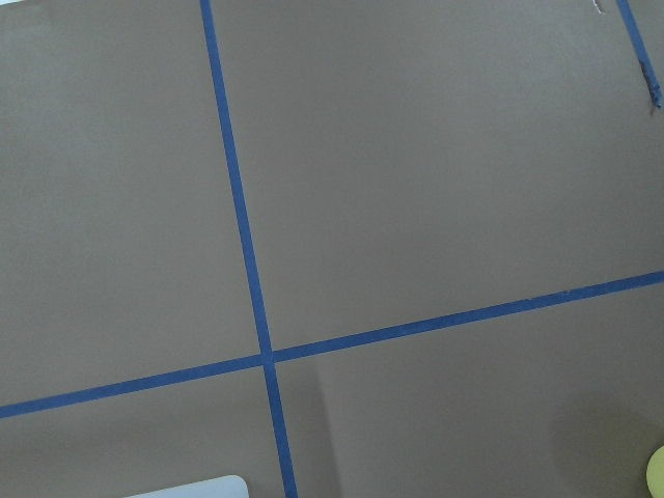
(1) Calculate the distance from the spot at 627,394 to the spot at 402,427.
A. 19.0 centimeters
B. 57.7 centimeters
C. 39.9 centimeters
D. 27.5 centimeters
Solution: A. 19.0 centimeters
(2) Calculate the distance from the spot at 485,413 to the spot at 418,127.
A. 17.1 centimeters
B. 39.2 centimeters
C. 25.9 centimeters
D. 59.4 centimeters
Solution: C. 25.9 centimeters
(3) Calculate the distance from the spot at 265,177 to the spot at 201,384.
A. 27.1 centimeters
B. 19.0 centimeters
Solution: B. 19.0 centimeters
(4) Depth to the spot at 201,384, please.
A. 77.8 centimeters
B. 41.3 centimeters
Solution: B. 41.3 centimeters
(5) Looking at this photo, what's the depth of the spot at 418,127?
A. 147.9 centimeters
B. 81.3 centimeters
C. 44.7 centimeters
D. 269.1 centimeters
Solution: C. 44.7 centimeters
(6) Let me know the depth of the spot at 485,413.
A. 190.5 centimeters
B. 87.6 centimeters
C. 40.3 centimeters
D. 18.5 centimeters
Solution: C. 40.3 centimeters
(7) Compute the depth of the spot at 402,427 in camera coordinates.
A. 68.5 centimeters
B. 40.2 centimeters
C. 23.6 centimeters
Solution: B. 40.2 centimeters
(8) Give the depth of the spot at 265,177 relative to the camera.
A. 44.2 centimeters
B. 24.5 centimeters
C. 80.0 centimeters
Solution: A. 44.2 centimeters
